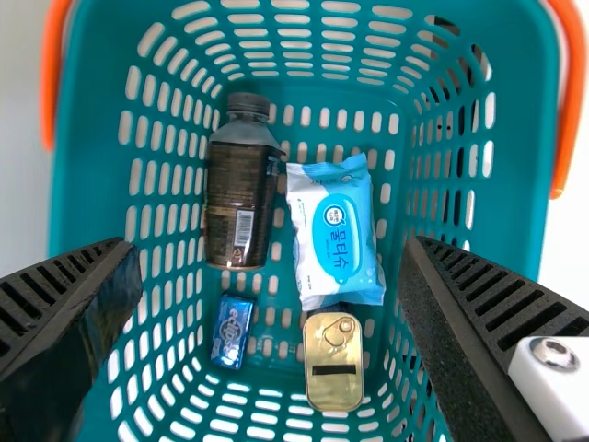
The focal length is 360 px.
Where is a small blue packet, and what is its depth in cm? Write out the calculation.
Pixel: (232, 331)
Endpoints: (224, 366), (237, 297)
Apparent size = √((237 - 224)² + (366 - 297)²) = 70 px
Physical size ≈ 7.6 cm
Distance from the camera = focal length × physical size / apparent size = 360 × 7.6 / 70 = 39.1 cm
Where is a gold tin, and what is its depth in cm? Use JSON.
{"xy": [332, 369], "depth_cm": 35.0}
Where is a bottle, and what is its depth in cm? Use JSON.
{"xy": [245, 190], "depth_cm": 32.2}
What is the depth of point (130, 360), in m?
0.273
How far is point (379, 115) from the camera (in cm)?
37.5
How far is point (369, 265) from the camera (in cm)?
33.6
